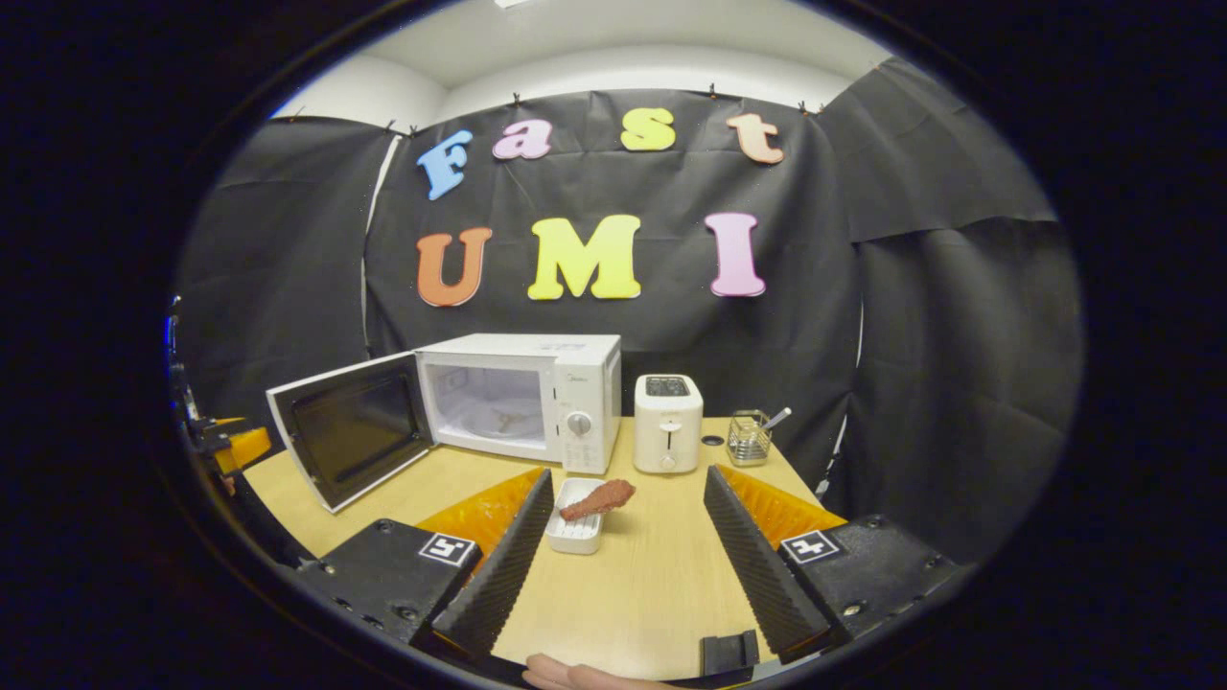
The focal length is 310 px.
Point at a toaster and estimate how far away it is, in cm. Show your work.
Location: (666, 391)
Endpoints: (635, 423), (700, 424)
Size in pixels = √((700 − 635)² + (424 − 423)²) = 65 px
Real size ≈ 12.4 cm
Distance = focal length × real size / size in pixels = 310 × 12.4 / 65 = 59.1 cm
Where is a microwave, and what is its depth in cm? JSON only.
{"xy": [509, 394], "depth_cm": 89.2}
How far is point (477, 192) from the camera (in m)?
0.935
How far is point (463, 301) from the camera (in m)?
0.998
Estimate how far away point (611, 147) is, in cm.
88.0
